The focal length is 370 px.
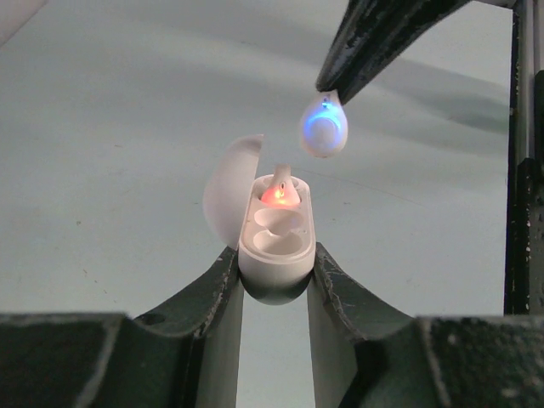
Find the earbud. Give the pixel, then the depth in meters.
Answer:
(323, 127), 0.114 meters

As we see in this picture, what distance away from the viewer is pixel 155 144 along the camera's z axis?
1.474ft

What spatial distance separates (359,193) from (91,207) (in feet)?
0.99

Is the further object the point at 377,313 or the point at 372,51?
the point at 372,51

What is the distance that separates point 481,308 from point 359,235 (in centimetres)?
14.4

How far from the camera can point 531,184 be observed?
43.4cm

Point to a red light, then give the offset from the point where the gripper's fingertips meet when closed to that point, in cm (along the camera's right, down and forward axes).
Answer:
(279, 195), offset (0.0, -2.2, -1.4)

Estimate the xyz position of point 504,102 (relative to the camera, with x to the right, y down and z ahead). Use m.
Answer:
(0.329, -0.144, 0.504)

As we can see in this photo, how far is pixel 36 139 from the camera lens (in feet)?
1.47

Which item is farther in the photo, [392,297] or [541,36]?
[541,36]

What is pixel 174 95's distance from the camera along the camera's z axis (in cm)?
48.8

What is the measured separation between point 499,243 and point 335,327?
41.3 centimetres

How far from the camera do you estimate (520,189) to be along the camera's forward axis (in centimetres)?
43.6

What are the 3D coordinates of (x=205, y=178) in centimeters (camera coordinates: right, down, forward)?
(-7.8, -3.0, 43.0)

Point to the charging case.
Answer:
(275,255)

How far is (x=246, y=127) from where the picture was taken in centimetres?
46.6

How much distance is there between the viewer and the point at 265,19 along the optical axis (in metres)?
0.57

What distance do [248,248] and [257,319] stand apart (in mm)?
262

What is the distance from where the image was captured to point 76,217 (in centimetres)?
40.2

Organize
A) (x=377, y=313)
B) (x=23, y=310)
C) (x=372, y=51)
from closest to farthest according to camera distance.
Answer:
(x=377, y=313), (x=372, y=51), (x=23, y=310)
